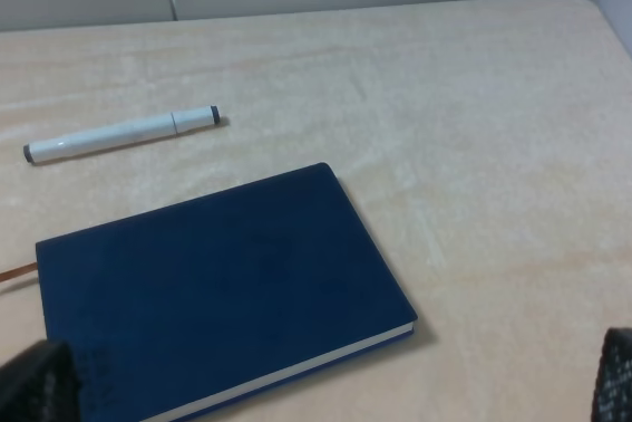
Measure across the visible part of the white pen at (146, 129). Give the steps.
Real size ≈ 14.7 cm
Opposite edges: (24, 155), (217, 114)
Apparent size = sqrt((217 - 24)^2 + (155 - 114)^2) = 197 px
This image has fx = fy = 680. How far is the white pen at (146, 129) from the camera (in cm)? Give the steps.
Depth = focal length * real size / apparent size = 680 * 14.7 / 197 = 50.7 cm
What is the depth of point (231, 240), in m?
0.448
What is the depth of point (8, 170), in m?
0.517
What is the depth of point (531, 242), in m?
0.463
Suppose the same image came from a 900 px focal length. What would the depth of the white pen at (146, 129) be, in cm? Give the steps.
Depth = focal length * real size / apparent size = 900 * 14.7 / 197 = 67.2 cm
